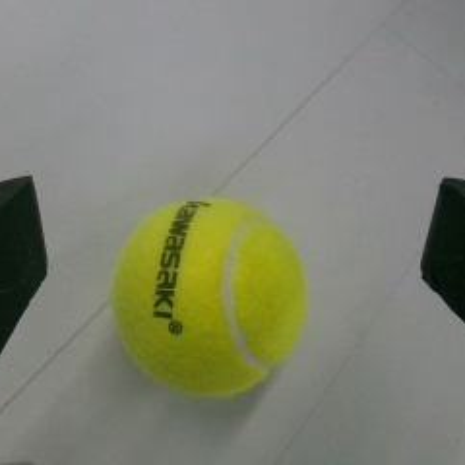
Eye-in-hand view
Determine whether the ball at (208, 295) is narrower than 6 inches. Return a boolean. True
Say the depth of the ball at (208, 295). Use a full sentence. The ball at (208, 295) lies at roughly 4.6 inches from the camera.
